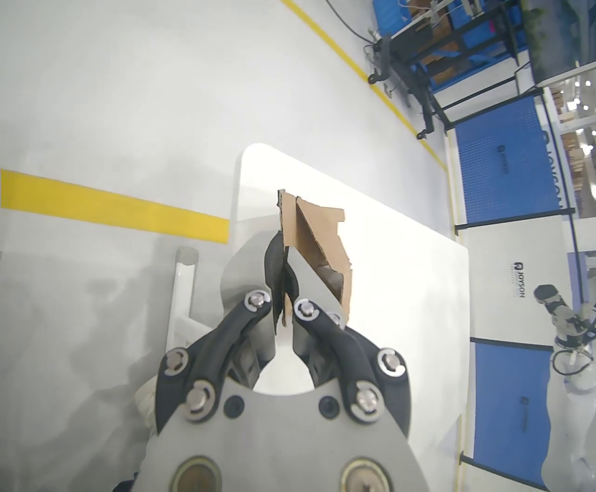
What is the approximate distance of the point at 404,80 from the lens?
198.5cm

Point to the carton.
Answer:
[317, 237]

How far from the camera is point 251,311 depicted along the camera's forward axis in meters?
0.085

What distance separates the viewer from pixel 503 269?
2.524 meters

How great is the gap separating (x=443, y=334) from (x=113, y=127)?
1.181m

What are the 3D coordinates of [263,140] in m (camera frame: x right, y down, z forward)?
(-0.103, -0.520, 1.051)

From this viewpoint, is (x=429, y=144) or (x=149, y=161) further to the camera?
(x=429, y=144)

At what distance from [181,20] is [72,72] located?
0.510 meters

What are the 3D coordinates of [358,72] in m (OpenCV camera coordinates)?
(0.581, -1.406, 1.700)

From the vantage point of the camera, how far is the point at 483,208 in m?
2.769

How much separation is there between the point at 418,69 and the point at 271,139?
6.812 ft

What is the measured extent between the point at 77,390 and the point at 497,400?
12.413ft

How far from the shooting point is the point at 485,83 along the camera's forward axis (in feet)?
7.831

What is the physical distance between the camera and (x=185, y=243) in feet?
2.576

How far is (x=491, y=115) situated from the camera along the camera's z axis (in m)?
2.763

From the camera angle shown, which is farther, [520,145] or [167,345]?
[520,145]

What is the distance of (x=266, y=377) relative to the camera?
0.215m

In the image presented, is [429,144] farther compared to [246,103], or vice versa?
[429,144]
